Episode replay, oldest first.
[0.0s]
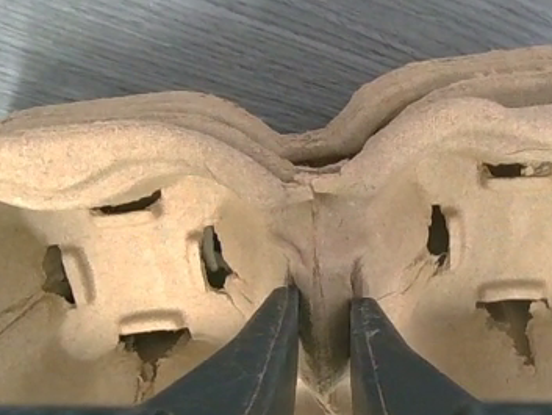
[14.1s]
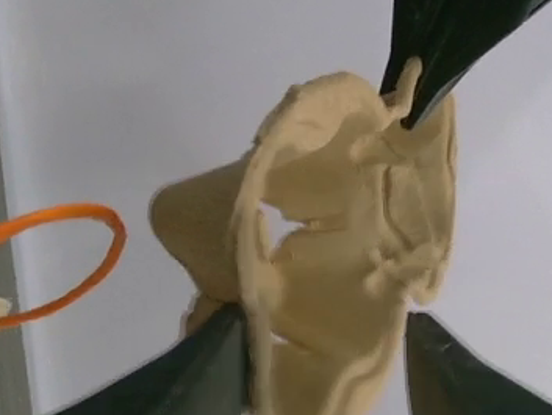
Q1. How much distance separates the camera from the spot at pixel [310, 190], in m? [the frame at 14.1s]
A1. 0.174 m

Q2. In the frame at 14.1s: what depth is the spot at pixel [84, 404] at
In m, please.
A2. 0.080 m

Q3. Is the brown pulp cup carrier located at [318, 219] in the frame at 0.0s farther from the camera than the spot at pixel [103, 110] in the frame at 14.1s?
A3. No

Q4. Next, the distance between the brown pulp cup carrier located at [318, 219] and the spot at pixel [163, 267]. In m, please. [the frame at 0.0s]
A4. 0.062 m

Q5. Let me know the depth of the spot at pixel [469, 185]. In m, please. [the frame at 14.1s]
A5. 0.660 m

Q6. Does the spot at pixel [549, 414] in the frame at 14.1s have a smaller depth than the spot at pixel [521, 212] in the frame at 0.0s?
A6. Yes

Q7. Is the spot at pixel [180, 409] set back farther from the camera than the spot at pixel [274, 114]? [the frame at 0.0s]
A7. No

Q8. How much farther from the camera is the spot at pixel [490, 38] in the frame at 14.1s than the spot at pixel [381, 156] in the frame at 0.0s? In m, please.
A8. 0.083 m

